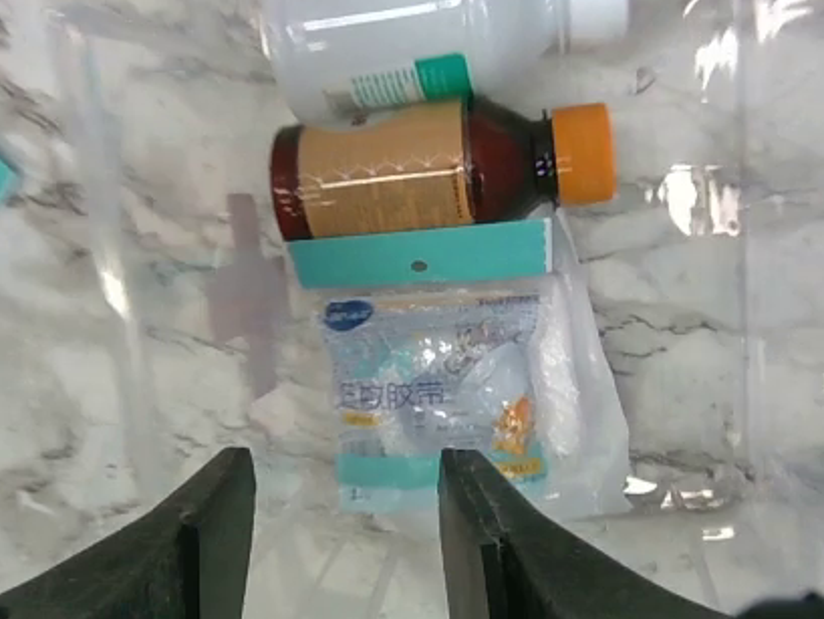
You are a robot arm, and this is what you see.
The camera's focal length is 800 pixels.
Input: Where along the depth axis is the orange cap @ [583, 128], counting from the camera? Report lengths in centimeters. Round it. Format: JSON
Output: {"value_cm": 22}
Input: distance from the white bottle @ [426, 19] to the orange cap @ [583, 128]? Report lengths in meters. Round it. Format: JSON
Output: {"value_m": 0.05}
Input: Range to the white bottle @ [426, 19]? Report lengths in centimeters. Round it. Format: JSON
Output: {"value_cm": 21}
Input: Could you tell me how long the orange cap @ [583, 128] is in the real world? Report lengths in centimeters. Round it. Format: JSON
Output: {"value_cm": 3}
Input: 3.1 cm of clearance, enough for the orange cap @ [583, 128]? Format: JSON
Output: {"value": true}
